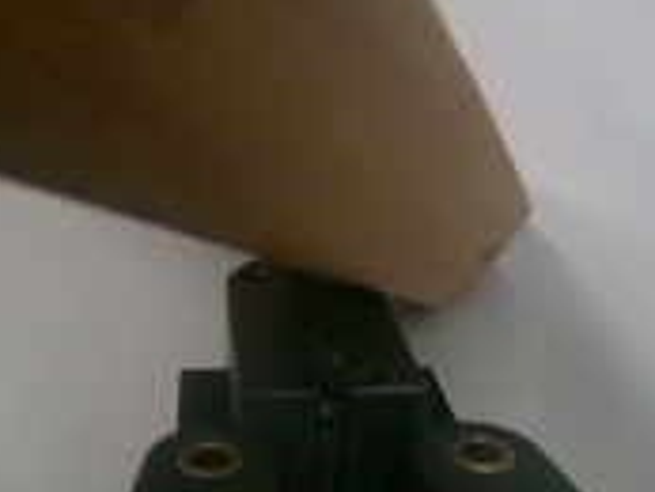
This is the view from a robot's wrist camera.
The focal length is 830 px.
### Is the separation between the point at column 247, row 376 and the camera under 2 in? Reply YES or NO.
NO

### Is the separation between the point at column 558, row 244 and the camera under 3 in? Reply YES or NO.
NO

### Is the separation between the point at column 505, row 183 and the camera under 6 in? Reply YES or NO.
YES

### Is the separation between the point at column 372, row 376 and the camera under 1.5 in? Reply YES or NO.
NO

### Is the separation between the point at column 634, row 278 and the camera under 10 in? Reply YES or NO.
YES

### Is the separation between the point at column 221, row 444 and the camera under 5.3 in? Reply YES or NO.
YES

